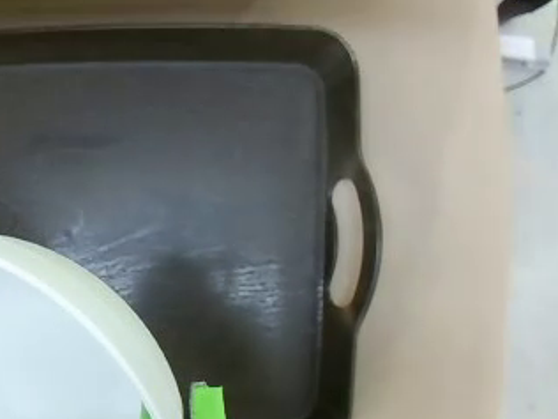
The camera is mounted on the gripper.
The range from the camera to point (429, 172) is 44.8 cm.
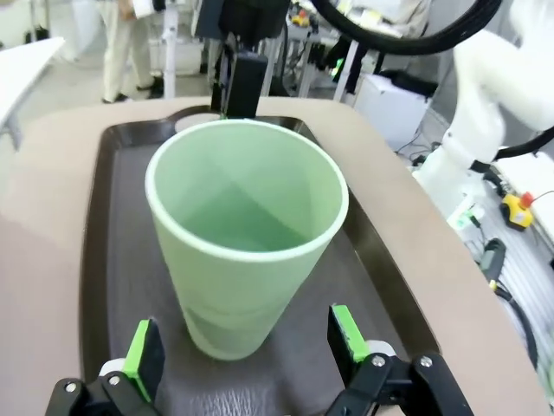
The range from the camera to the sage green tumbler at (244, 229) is 21.3 cm.
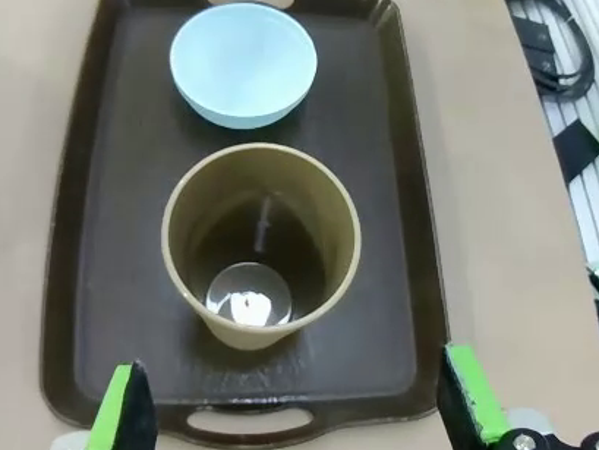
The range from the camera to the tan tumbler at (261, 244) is 36.0 cm.
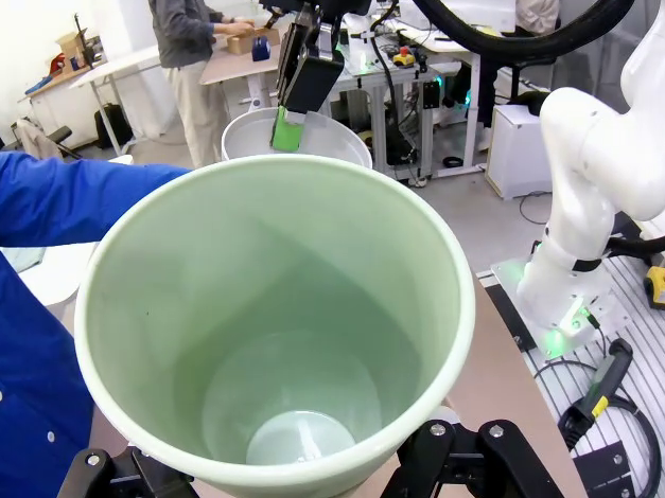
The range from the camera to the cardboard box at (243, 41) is 179.5 cm.
